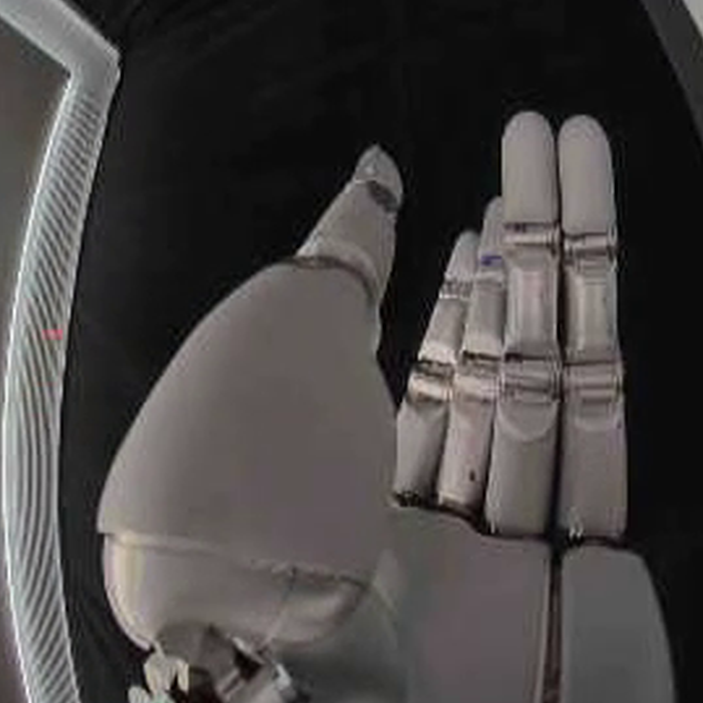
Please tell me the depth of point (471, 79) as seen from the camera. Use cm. 65.2 cm
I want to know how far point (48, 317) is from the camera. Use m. 1.032 m
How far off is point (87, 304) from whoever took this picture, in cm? 109.7 cm
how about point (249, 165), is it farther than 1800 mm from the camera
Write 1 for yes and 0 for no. 0
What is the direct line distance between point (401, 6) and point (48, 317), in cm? 141.8 cm
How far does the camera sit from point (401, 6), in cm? 74.9 cm
